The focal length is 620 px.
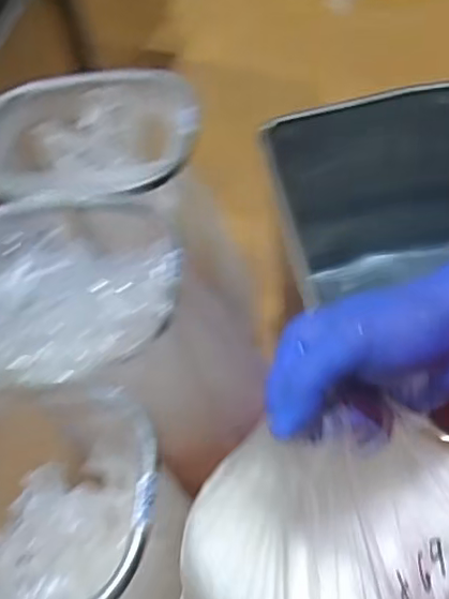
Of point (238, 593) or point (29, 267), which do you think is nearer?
point (238, 593)

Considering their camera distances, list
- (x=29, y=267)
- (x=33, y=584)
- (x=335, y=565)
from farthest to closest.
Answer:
1. (x=29, y=267)
2. (x=33, y=584)
3. (x=335, y=565)

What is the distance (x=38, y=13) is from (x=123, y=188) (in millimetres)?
1122

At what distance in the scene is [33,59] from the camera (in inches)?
78.58

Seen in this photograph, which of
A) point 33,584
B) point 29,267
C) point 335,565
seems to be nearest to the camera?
point 335,565

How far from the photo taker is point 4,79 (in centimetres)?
200.7

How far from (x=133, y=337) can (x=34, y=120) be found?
0.602m

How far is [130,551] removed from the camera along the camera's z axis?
24.38 inches

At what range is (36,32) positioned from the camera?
1936 mm

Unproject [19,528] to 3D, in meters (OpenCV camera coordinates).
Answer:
(-0.278, 0.316, 0.858)

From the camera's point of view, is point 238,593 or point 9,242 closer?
point 238,593

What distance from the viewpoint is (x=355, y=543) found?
344 mm

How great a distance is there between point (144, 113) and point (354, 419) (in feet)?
3.114

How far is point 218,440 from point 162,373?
28.5 centimetres

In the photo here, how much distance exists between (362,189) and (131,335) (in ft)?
2.761

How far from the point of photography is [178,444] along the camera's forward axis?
1.090 meters

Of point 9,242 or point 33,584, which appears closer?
point 33,584

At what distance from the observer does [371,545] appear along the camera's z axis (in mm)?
346

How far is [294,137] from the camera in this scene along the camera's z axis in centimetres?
128.4

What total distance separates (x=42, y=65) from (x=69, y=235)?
1258 mm

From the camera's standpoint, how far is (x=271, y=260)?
1858mm

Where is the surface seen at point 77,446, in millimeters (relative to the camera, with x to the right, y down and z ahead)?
(-206, 212, 902)

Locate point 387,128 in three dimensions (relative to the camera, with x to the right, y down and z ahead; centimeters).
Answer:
(34.0, -34.6, 132.2)
